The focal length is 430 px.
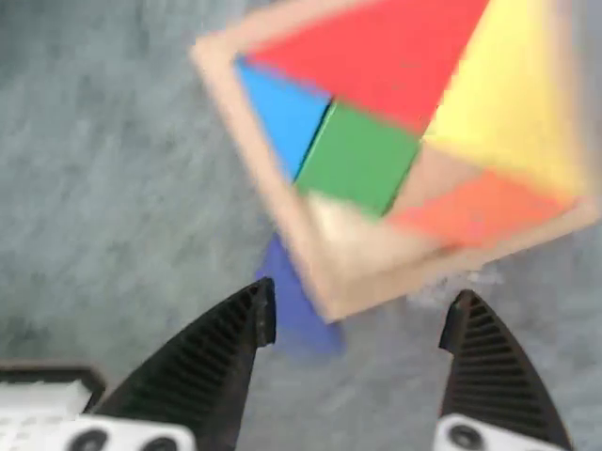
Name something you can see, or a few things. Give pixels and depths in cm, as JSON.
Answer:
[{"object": "square wooden tray", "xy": [256, 141], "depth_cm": 15.8}]

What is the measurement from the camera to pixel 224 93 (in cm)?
14.9

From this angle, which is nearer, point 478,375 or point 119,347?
point 478,375

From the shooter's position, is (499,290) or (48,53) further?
(499,290)

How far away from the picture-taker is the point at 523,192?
17.4 cm

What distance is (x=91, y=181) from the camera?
0.164 m

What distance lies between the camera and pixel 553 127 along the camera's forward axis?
0.168 m

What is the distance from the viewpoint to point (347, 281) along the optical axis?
7.35 inches

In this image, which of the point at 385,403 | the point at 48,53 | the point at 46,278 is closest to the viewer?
the point at 48,53

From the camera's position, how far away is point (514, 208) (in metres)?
0.176

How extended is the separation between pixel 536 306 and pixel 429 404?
0.234ft

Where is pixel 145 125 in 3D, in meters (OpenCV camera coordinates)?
(-0.056, -0.035, 0.158)

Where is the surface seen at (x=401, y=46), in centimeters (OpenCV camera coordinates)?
(3.6, -6.0, 14.8)

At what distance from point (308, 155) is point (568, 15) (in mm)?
108

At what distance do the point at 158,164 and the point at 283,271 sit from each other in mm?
65

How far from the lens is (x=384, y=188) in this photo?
0.167 m

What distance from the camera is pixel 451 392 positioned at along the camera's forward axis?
8.6cm

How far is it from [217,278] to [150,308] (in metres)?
0.033
